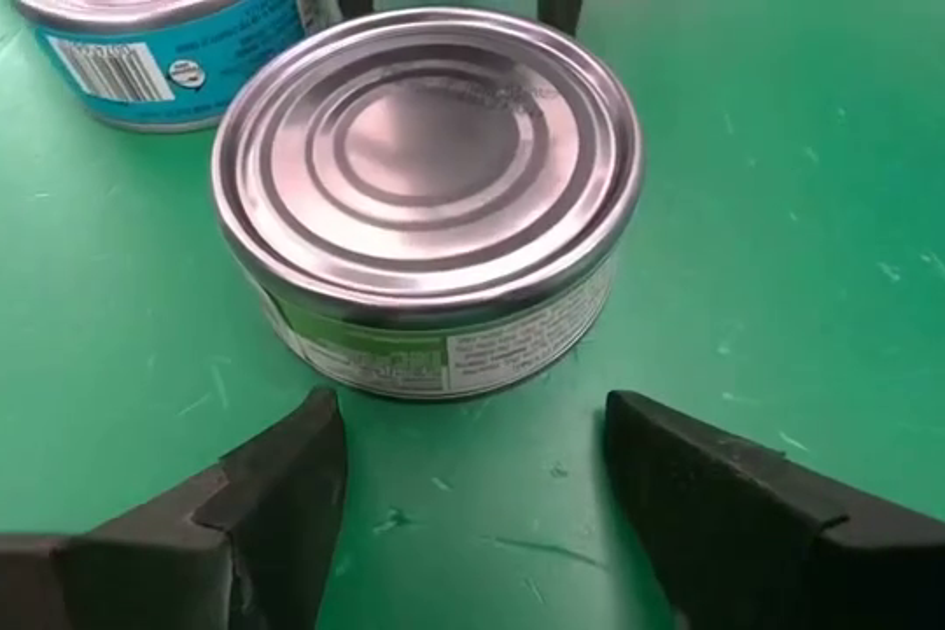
### Determine if the silver-lidded tin at pixel (429, 146) is positioned left of the end effector.
Yes

### Is the silver-lidded tin at pixel (429, 146) higher or lower than the gripper's aim point in the wrist camera, and by what distance (centimeters)? Round it.
5cm up

